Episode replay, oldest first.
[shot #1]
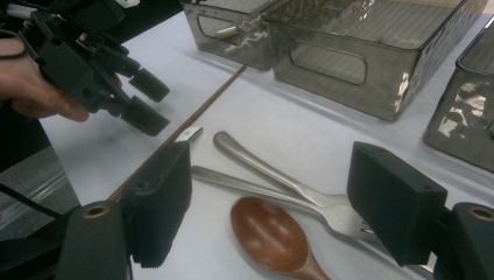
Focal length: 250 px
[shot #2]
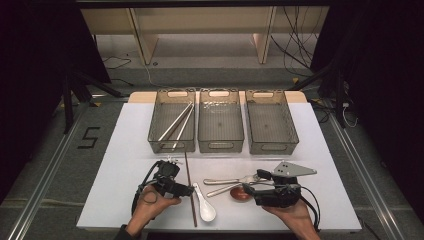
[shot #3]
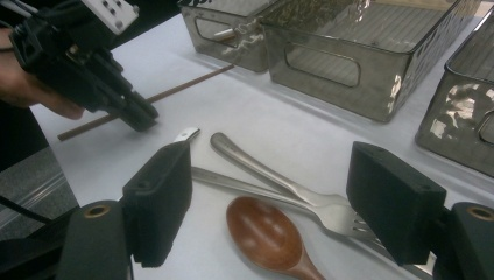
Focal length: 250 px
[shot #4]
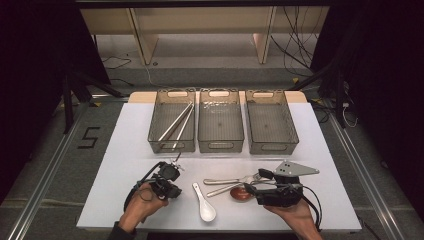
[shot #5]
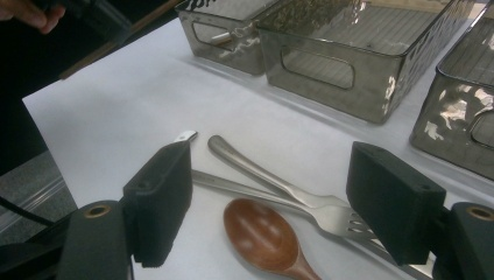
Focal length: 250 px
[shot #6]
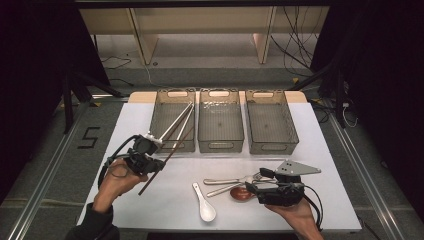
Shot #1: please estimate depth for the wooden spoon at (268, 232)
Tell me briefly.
17.2 cm, roughly.

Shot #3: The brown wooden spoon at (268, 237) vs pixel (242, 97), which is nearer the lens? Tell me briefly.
Going with the brown wooden spoon at (268, 237).

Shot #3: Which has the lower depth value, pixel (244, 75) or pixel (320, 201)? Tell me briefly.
pixel (320, 201)

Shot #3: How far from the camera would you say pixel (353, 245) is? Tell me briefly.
Around 17.9 cm.

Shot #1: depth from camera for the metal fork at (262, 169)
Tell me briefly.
Looks like 23.1 cm.

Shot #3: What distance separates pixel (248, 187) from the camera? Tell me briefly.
Looks like 22.4 cm.

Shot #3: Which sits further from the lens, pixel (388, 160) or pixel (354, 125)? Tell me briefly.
Pixel (354, 125).

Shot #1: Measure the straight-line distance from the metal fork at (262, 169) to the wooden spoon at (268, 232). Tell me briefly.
About 6.9 cm.

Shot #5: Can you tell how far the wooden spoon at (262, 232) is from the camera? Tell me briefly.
Estimated at 17.8 cm.

